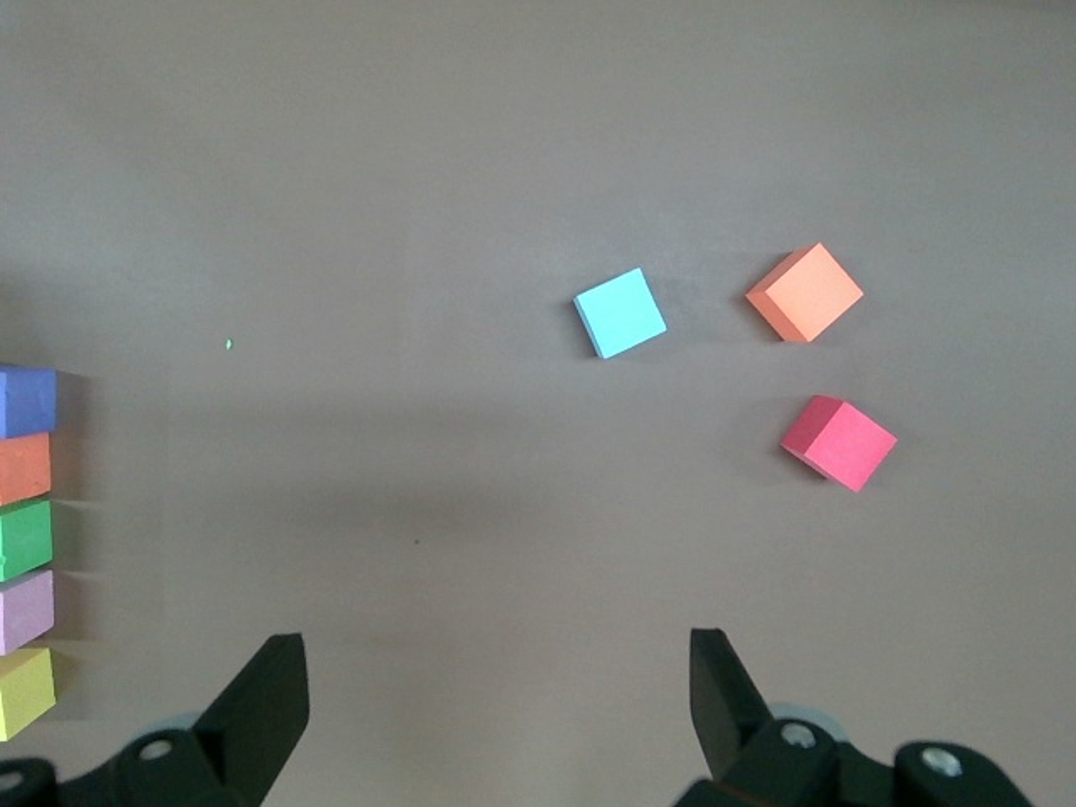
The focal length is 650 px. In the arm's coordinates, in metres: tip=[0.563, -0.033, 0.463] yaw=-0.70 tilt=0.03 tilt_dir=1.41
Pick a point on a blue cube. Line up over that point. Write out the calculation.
Blue cube: at (617, 310)
Going straight down, the gripper lands at: (533, 423)
Error right in the picture ≈ 0.075 m
Error up in the picture ≈ 0.104 m
Picture right, in the arm's axes = (cos(yaw), sin(yaw)) = (cos(-0.70), sin(-0.70)) = (0.765, -0.644)
Picture up, in the arm's axes = (-sin(yaw), cos(yaw)) = (0.644, 0.765)
Move = error right × picture right + error up × picture up = 0.075 × (0.765, -0.644) + 0.104 × (0.644, 0.765) = (0.124, 0.031) m
Goal = tip + move = (0.563, -0.033) + (0.124, 0.031) = (0.687, -0.002) m
Distance to move = √(0.124² + 0.031²) = 0.128 m
Lined up to begin with (within 0.02 m)? 0.128 ≥ 0.02, so no
